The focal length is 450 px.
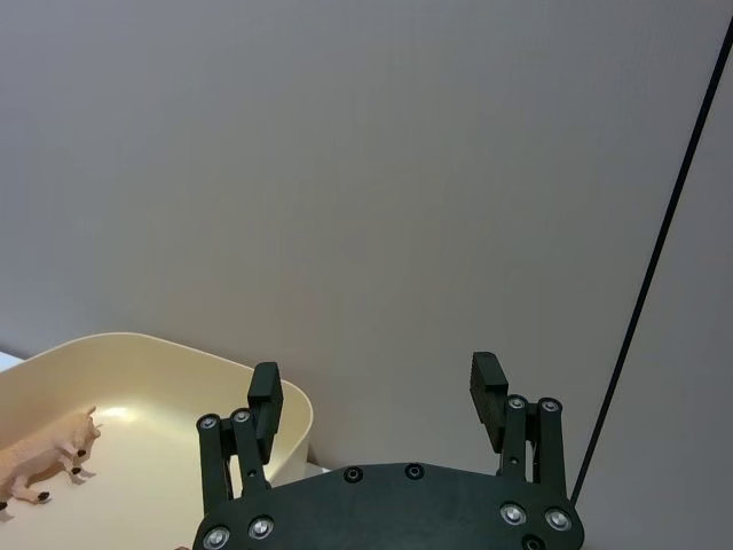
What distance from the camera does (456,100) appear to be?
0.29m

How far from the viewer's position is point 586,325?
31.0 centimetres

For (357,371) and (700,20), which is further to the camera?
(357,371)

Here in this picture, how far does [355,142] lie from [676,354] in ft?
0.86

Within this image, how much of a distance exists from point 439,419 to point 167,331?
0.27m

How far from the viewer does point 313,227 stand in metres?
0.35

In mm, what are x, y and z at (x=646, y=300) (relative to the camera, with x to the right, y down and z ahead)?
(183, 17, 294)

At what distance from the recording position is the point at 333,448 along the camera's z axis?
406 mm

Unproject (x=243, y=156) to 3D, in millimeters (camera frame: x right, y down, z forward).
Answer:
(-99, -94, 354)

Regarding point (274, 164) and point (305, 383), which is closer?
point (274, 164)

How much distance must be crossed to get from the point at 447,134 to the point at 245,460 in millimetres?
240

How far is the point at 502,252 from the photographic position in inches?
12.39

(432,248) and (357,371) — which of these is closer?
(432,248)

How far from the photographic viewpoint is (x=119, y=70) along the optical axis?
1.195ft

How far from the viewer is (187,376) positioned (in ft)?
1.32

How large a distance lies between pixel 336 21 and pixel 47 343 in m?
0.46

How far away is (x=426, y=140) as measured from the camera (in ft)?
1.00
